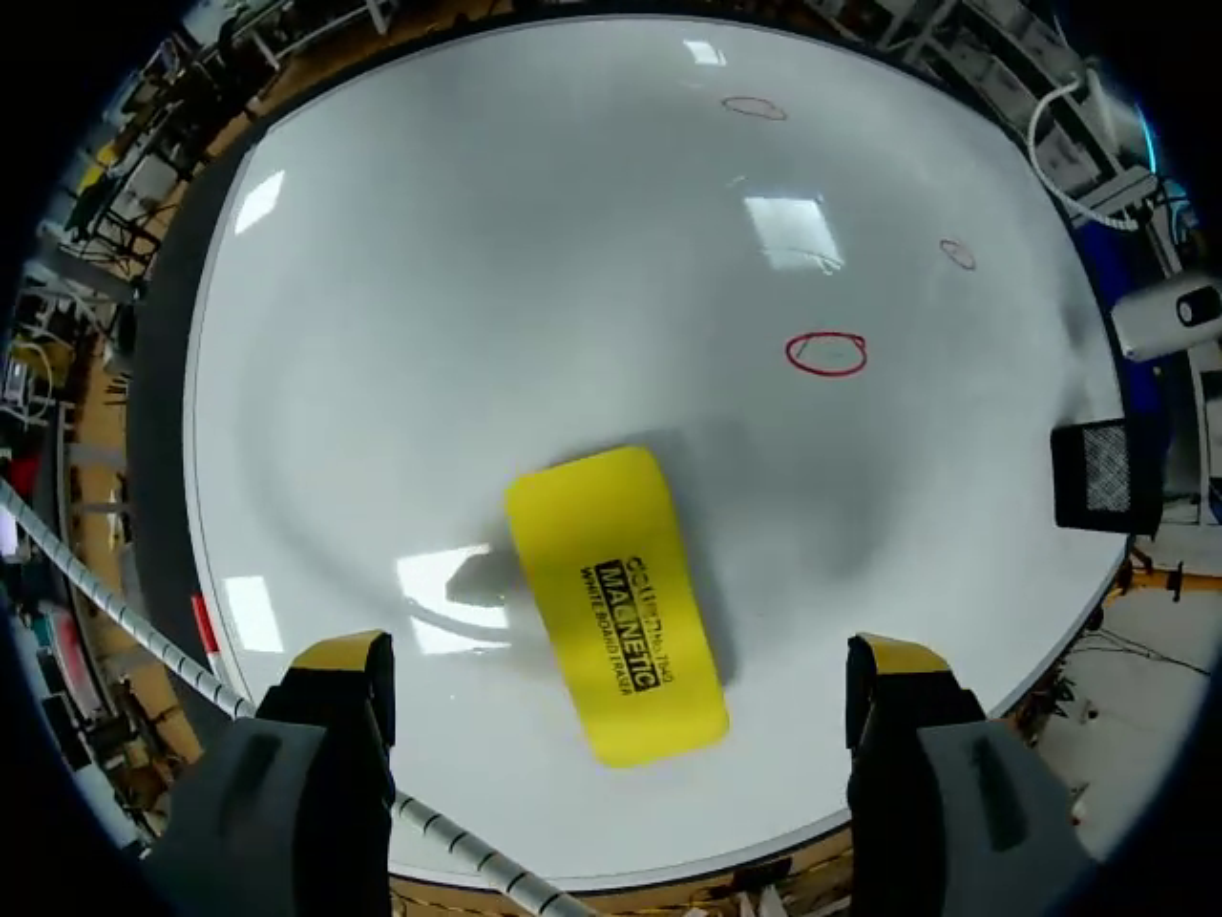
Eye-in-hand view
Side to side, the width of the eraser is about 5 centimeters.
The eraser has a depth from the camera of 12 centimeters.
